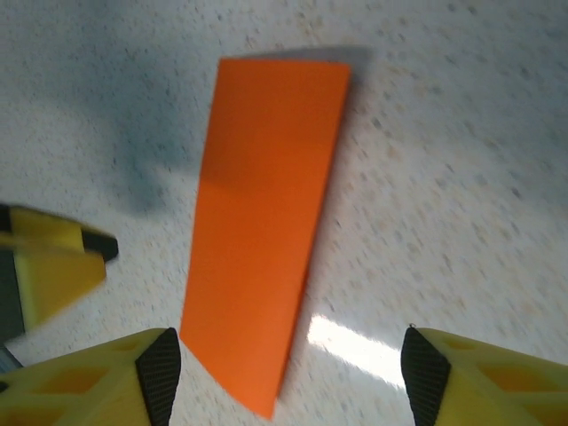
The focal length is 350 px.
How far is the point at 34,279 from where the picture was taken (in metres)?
0.141

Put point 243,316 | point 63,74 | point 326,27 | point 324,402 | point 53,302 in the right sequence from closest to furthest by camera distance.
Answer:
point 53,302 → point 326,27 → point 324,402 → point 243,316 → point 63,74

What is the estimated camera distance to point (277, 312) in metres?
0.203

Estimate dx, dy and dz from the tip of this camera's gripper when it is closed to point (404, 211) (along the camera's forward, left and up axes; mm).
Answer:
(65, -53, 37)

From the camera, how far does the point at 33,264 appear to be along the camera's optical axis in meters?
0.141

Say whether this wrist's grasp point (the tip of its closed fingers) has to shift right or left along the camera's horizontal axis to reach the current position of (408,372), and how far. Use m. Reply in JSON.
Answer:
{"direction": "right", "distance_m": 0.031}

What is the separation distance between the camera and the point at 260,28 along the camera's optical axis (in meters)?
0.192

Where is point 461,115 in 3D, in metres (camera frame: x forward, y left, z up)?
(0.141, -0.072, 0.041)

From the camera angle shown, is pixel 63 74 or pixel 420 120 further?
pixel 63 74

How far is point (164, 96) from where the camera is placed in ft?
0.798

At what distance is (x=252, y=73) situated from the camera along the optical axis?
197 millimetres

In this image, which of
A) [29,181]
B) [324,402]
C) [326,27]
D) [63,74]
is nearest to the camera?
[326,27]

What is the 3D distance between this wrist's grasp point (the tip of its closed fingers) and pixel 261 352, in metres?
0.131

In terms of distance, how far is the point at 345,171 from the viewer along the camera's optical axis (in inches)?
6.78

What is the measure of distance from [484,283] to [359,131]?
86 mm

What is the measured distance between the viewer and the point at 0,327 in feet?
0.454

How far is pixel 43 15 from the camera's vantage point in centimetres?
33.1

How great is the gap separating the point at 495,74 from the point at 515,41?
0.041 ft

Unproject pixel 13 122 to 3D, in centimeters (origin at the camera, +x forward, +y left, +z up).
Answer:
(39.8, 31.4, 10.8)

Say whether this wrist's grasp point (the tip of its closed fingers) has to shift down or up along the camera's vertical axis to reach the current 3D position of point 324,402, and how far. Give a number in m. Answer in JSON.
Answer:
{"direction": "down", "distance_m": 0.069}

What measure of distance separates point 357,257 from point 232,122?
0.357 ft

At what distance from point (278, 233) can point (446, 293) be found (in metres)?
0.091

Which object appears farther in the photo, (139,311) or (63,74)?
(63,74)

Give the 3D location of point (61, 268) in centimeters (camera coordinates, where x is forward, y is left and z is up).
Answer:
(15.1, 9.8, -2.3)

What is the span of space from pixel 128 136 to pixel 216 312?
0.508 ft

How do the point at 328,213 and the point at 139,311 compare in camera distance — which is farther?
the point at 139,311

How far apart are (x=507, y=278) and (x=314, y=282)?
90 millimetres
